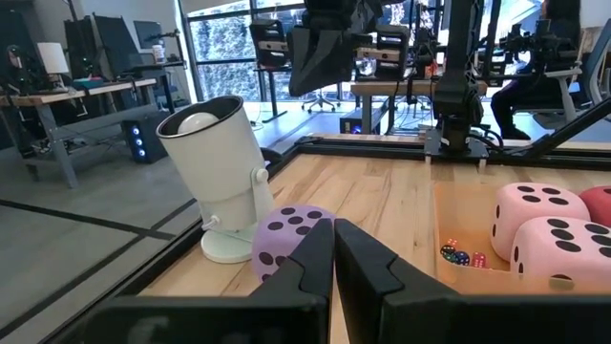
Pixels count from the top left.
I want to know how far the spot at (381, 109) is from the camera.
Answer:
The spot at (381, 109) lies at roughly 104.1 in from the camera.
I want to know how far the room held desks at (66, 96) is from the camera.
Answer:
The room held desks at (66, 96) lies at roughly 104.2 in from the camera.
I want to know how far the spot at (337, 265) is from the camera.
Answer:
The spot at (337, 265) lies at roughly 3.7 in from the camera.
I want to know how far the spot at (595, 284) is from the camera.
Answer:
The spot at (595, 284) lies at roughly 9.6 in from the camera.
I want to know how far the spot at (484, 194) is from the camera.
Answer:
The spot at (484, 194) lies at roughly 16.5 in from the camera.
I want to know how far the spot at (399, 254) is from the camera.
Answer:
The spot at (399, 254) lies at roughly 15.7 in from the camera.
